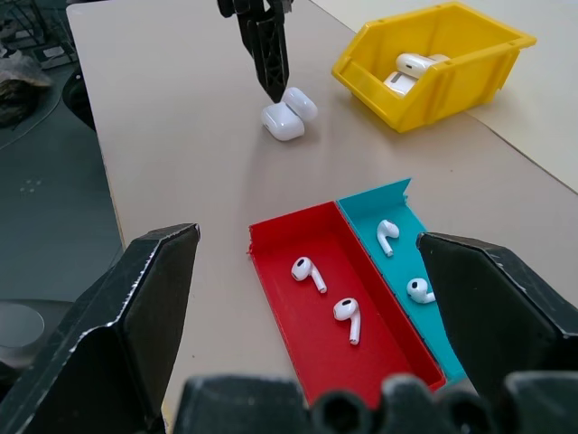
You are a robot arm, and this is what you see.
which farther point column 262, row 274 or point column 473, row 115:
point column 473, row 115
range to point column 470, row 70:
347 millimetres
point column 274, row 149 observed depth:
363 millimetres
closest between point column 418, row 323 and point column 518, row 313:
point column 518, row 313
point column 265, row 81 depth value:
326 millimetres
